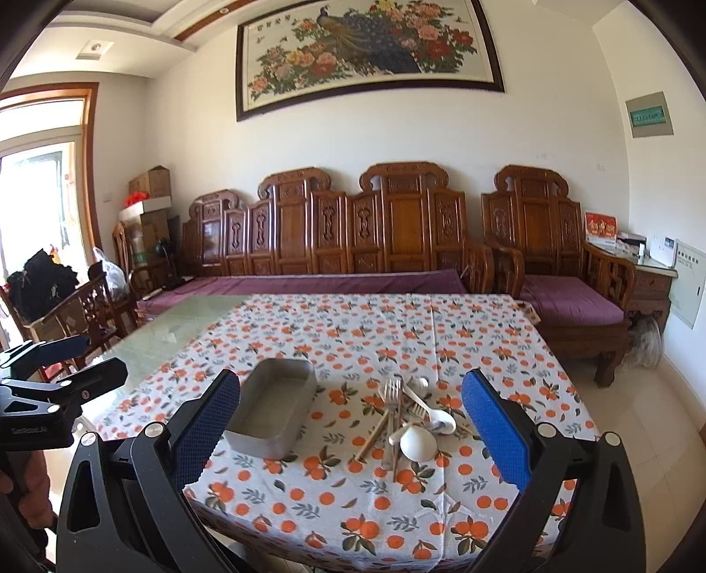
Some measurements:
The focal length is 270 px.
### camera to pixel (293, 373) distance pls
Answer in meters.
About 0.541 m.

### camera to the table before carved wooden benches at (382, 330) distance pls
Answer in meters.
About 0.721 m.

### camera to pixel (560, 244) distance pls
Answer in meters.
About 1.255 m.

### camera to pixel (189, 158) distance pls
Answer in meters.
About 1.749 m.

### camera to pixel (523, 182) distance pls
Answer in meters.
About 1.265 m.

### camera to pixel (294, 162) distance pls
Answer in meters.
About 1.603 m.

